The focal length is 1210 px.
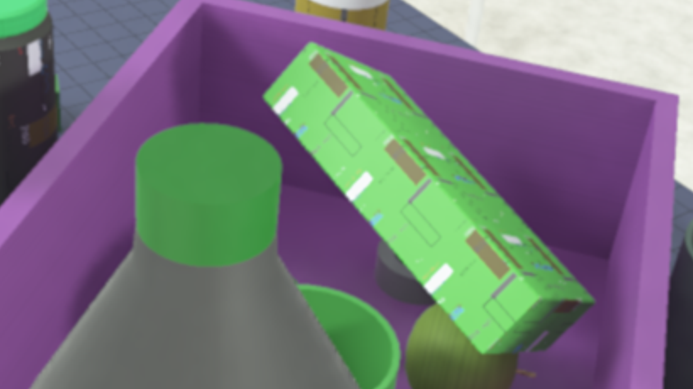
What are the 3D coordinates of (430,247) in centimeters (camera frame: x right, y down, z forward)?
(3.9, 2.5, 55.9)

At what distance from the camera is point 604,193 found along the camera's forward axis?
73.5 cm

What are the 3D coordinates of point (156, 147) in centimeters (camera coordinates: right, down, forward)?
(-4.0, -1.0, 25.5)

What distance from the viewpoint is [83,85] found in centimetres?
87.2

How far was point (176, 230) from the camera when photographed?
0.246m

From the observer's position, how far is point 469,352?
59.3cm

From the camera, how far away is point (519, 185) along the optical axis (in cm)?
74.7

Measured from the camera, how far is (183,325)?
0.837ft

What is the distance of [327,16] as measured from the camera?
76.2 cm

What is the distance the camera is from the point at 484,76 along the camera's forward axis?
0.713 meters

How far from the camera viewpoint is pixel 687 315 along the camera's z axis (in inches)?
23.89
